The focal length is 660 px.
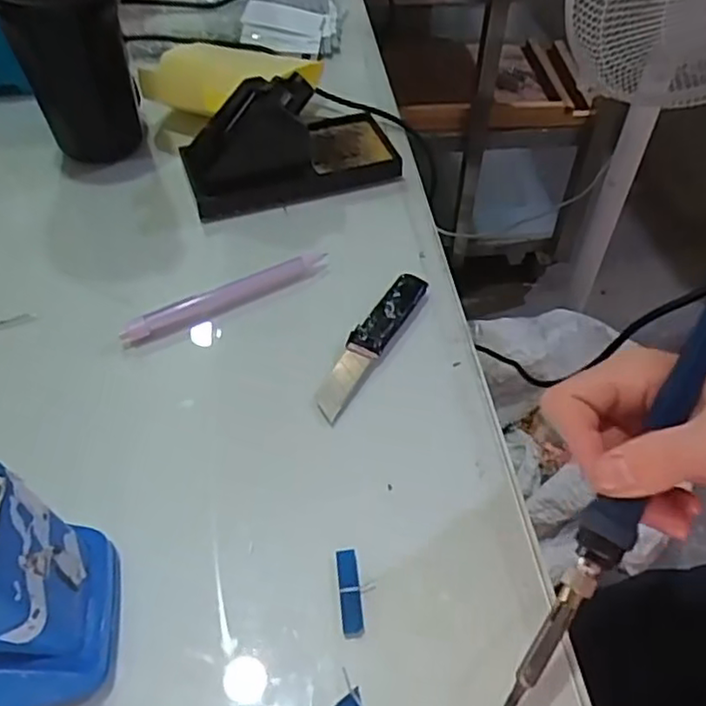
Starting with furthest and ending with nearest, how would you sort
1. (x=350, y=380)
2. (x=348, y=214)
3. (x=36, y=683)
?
(x=348, y=214)
(x=350, y=380)
(x=36, y=683)

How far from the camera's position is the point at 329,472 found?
35.2 cm

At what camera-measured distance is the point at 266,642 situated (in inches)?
11.56

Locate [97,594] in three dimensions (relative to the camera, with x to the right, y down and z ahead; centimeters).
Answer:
(-11.0, 10.4, 28.9)

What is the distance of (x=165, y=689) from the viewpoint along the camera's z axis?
28.3cm

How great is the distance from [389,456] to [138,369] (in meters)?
0.16

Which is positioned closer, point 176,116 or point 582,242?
point 176,116

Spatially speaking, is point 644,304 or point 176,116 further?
point 644,304

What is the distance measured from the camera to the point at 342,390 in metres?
0.38

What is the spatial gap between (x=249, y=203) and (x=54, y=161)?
163mm

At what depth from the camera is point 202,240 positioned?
1.552 ft

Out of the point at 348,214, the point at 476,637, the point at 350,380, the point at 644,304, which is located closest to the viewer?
the point at 476,637

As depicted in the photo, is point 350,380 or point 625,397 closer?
point 625,397

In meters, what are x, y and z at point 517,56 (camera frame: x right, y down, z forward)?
(0.333, -0.600, 1.321)

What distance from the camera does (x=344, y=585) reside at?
310 millimetres

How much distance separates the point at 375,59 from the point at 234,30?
0.476 feet

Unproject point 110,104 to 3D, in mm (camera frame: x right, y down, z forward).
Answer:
(-177, -182, 486)

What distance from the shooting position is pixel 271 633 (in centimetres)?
29.6

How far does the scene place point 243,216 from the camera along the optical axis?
1.582 feet

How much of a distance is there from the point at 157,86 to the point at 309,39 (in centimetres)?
17.2

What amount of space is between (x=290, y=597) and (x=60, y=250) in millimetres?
290

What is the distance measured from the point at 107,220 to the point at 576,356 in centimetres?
67.6

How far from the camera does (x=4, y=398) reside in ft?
1.31
